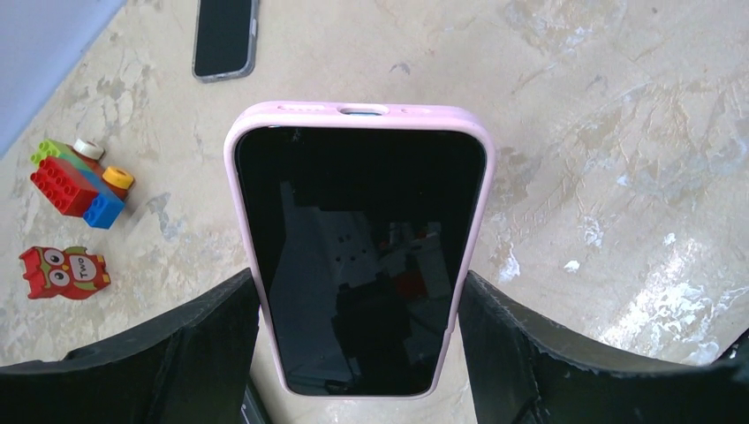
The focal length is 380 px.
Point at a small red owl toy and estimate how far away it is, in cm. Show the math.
Pixel: (66, 273)
Endpoints: (64, 250), (64, 296)
Size in the image = 296 - 250 = 46 px
True size ~ 4.7 cm
Distance from the camera = focal length * true size / size in the image = 380 * 4.7 / 46 = 38.8 cm
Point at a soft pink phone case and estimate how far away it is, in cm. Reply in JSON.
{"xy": [287, 114], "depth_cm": 9.4}
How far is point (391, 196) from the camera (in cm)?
10.8
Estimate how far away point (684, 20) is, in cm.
29.9
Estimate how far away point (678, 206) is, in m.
0.28
